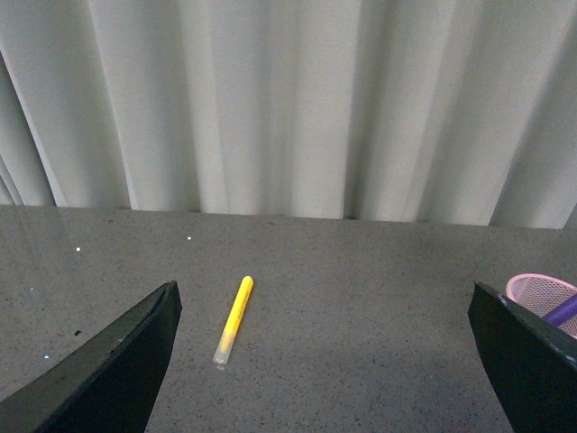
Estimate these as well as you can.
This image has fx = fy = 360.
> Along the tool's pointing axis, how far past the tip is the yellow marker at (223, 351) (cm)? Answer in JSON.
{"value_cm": 19.8}
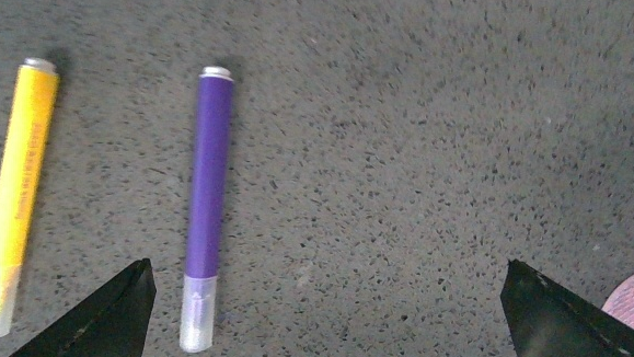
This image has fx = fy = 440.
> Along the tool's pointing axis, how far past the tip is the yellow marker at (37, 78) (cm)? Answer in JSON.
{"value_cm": 12.1}
